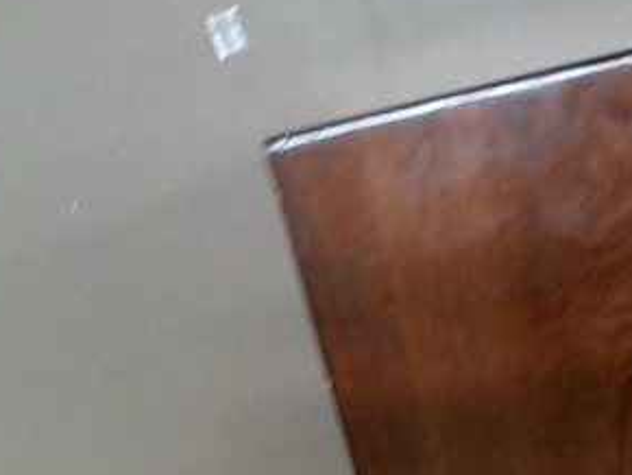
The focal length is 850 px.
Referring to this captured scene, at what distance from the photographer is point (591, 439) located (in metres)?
0.367

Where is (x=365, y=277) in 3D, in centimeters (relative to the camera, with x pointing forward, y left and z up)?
(37.4, -2.2, -1.8)

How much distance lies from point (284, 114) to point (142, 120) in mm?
99

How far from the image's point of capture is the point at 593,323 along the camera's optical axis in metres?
0.358

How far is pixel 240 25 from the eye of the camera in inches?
22.76

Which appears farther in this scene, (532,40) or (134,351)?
(134,351)

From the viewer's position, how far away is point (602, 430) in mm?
365

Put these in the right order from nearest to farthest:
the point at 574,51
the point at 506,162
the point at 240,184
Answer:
the point at 506,162 → the point at 574,51 → the point at 240,184

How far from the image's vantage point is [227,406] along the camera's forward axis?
0.626 metres

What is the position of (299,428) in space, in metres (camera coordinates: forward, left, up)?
(0.619, 0.011, -0.139)

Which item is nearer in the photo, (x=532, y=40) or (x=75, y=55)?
(x=532, y=40)

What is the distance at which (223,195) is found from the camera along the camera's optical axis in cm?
60.0

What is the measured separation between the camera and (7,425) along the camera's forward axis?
662 millimetres

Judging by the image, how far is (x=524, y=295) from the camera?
36.2cm

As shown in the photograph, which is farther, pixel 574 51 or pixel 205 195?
pixel 205 195

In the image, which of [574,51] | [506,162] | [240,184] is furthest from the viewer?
[240,184]

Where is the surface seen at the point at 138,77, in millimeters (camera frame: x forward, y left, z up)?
(598, 119, 109)

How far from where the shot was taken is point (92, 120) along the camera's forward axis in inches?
23.97

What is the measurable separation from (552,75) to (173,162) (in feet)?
1.061

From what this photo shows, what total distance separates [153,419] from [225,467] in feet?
0.208

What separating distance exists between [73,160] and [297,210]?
0.960 ft

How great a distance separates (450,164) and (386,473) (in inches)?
5.74

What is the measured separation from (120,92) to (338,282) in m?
0.291
